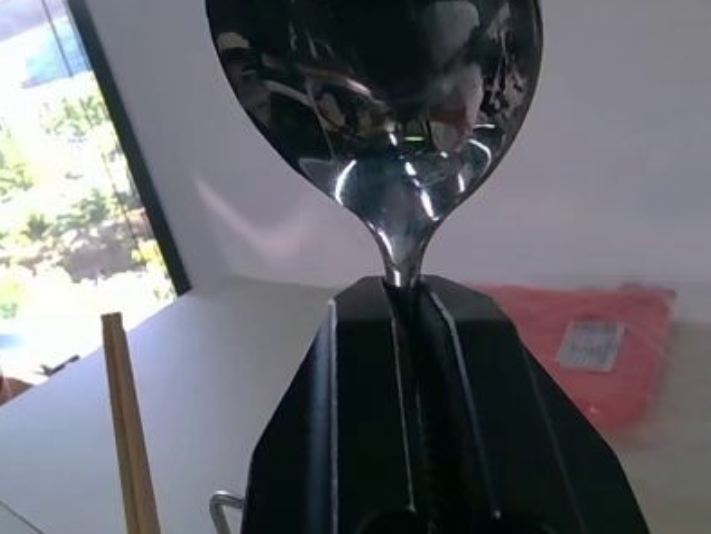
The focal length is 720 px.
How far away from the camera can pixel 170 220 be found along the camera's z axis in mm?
1186

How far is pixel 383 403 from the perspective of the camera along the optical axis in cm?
7.0

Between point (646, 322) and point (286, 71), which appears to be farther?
point (646, 322)

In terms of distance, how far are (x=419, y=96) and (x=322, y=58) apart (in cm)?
1.5

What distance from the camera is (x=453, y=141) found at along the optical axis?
106mm

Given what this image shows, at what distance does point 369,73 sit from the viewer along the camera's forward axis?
103 millimetres

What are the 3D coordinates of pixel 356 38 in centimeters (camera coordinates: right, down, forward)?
(0.0, -3.3, 10.3)

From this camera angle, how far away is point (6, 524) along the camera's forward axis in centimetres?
55.2

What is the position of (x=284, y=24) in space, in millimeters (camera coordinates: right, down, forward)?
(-10, -35, 102)

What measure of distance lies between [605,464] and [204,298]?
80.9 cm

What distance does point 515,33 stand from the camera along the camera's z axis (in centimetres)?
10.4

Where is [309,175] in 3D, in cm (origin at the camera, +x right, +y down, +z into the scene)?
(-0.7, -1.4, 10.7)

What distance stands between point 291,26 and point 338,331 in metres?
0.046

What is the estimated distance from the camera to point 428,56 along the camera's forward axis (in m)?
0.103

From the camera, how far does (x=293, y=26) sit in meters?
0.102

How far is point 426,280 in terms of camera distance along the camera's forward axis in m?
0.104

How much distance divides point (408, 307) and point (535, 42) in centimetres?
4.3

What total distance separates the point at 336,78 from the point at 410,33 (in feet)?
0.040
